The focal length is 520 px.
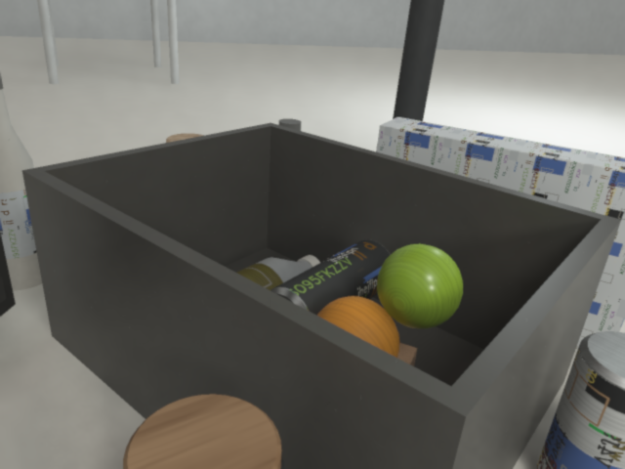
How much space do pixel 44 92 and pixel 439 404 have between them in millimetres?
1626

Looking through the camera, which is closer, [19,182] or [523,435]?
[523,435]

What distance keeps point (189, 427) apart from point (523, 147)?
0.429m

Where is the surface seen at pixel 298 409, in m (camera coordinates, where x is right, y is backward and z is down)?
(-0.008, -0.282, 0.096)

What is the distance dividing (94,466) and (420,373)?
0.273 metres

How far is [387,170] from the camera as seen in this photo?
21.33 inches

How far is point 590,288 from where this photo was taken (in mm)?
411

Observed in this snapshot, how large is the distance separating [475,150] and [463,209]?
0.070m

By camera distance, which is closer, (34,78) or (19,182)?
(19,182)

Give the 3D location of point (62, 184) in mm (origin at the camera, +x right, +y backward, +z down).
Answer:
(-199, -411, -40)

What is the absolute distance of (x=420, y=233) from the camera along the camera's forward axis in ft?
1.764

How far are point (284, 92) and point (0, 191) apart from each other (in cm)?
135.7

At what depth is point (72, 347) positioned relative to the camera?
47.7 cm

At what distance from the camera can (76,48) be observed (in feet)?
8.063

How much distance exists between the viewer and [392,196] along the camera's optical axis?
1.796ft

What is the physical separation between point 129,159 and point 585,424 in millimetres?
434

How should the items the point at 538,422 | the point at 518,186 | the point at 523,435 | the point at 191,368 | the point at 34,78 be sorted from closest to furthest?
the point at 191,368 < the point at 523,435 < the point at 538,422 < the point at 518,186 < the point at 34,78

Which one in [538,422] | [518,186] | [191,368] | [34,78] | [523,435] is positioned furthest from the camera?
[34,78]

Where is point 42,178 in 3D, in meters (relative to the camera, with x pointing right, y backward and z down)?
(-0.220, -0.420, -0.046)

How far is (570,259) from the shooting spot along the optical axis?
13.79 inches

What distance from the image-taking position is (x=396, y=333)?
379mm

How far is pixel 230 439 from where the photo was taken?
23.3 cm
